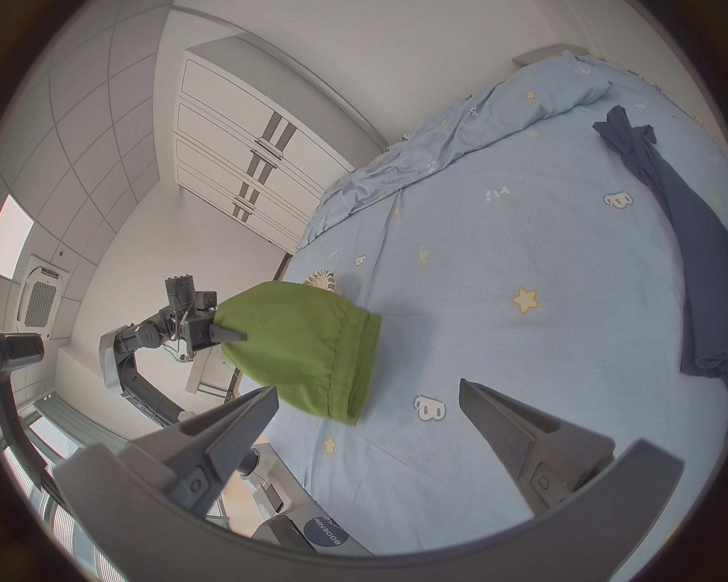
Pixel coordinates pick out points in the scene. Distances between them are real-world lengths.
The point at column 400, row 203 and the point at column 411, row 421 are 575 millimeters apart.
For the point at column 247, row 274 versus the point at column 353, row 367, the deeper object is the point at column 247, row 274.
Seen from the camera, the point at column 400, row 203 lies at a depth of 582 millimeters.
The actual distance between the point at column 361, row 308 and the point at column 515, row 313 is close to 220 millimeters.
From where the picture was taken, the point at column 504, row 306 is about 238 millimeters away.
